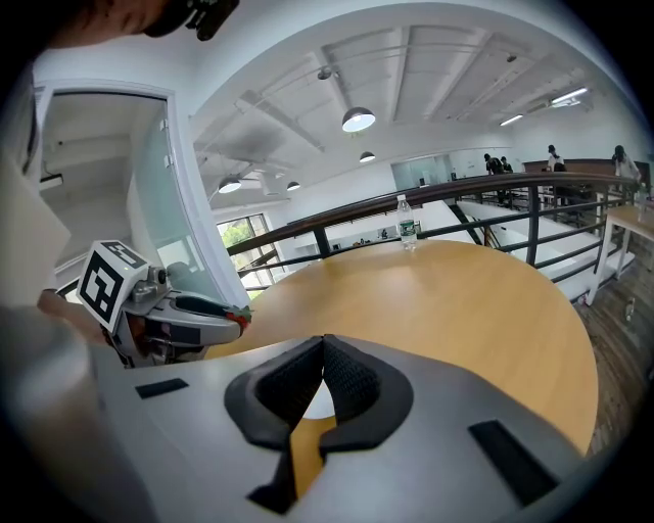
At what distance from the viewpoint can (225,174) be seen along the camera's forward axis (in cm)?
382.2

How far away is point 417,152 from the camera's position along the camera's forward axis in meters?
4.44

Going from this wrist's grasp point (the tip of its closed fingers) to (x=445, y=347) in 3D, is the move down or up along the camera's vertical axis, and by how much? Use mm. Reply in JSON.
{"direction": "down", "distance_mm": 100}

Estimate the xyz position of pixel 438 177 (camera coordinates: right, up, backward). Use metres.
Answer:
(4.209, 3.057, -4.679)

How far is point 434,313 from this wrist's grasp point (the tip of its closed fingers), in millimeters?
299

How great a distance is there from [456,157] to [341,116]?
443.3cm

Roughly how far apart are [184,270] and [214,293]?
1.201 ft

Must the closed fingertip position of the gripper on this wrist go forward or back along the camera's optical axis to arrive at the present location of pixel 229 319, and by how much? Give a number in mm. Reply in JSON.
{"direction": "forward", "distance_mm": 53}

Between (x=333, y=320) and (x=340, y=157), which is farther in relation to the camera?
(x=340, y=157)

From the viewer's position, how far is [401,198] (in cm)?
56.1

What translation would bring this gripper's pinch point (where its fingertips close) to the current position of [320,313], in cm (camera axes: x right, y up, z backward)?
(-1.1, -9.7, -30.2)

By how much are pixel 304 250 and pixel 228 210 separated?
342.4 cm

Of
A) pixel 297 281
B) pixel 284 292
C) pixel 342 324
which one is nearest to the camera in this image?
pixel 342 324

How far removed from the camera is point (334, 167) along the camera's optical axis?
17.061ft

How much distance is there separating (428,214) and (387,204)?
15.558 ft

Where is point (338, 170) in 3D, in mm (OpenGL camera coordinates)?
(429, 3246, -5221)

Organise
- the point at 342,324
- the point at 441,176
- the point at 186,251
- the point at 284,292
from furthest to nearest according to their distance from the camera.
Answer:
the point at 441,176
the point at 186,251
the point at 284,292
the point at 342,324

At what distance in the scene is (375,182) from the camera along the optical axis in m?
5.17

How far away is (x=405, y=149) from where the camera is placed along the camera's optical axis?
4487 millimetres

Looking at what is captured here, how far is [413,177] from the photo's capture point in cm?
493.8

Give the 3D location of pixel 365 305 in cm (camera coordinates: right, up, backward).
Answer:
(9.8, -12.3, -38.2)

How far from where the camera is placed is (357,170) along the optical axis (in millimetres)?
5153

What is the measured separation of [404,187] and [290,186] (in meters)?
4.25

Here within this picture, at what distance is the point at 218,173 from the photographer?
142.65 inches

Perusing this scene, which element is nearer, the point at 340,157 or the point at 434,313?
the point at 434,313

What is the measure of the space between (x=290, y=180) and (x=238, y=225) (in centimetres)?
263.2

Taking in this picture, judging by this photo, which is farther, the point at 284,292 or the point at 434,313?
the point at 284,292
